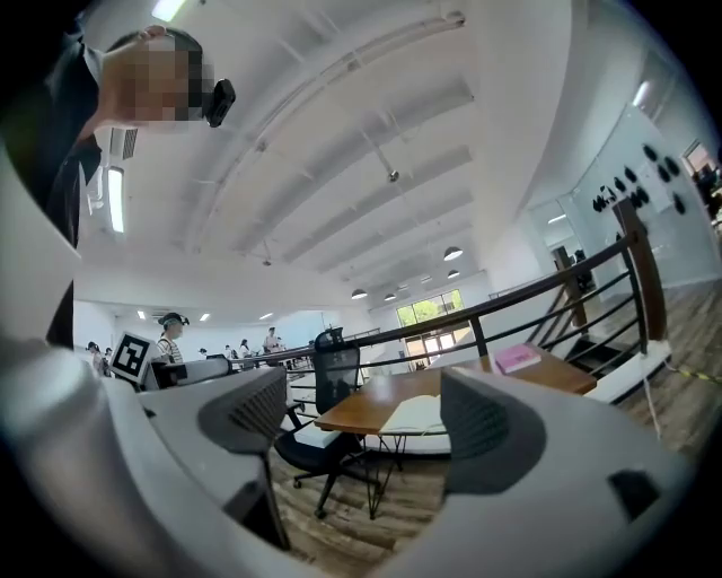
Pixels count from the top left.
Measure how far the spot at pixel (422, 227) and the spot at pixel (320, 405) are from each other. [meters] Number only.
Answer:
4.9
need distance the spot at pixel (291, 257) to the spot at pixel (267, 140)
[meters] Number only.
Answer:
3.5
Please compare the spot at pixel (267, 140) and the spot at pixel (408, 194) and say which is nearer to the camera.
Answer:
spot at pixel (267, 140)
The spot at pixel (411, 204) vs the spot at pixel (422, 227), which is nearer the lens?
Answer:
spot at pixel (411, 204)
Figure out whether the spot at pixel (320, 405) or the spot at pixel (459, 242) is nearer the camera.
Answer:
spot at pixel (320, 405)
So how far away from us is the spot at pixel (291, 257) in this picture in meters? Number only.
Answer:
4.8
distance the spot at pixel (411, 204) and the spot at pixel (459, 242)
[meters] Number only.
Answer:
2.7
